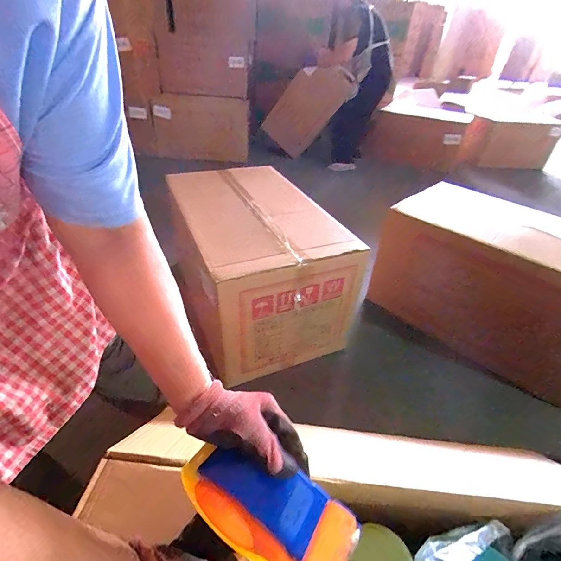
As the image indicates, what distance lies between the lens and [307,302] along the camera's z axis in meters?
0.922

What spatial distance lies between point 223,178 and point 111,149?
1.022 meters

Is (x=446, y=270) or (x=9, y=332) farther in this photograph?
(x=446, y=270)

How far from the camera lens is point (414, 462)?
2.001 feet

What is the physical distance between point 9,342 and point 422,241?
1.126 meters

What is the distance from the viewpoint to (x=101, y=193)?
26.7 centimetres

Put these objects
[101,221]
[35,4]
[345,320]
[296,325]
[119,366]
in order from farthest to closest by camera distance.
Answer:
1. [345,320]
2. [296,325]
3. [119,366]
4. [101,221]
5. [35,4]

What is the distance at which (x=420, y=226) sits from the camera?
1.107m

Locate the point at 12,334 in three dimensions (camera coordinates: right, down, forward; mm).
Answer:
(-396, 80, 480)

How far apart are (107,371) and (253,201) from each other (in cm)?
67.9

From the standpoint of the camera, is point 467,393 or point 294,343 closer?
point 294,343

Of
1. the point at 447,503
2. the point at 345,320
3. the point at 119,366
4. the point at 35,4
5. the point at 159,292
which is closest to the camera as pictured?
the point at 35,4

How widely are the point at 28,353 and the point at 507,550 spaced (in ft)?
2.403

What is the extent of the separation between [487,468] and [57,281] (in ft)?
2.601

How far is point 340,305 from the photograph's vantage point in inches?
39.83

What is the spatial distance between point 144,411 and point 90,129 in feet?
2.174

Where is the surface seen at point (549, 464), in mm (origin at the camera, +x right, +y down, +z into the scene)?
(461, 316, 557)

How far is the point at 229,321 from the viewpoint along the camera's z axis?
2.859 feet

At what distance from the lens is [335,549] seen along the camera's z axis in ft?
0.910

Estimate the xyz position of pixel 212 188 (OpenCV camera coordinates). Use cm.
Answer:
(-24.7, -33.4, 117.3)

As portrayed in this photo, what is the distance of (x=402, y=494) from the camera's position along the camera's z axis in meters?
0.443

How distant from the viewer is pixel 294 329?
970 mm
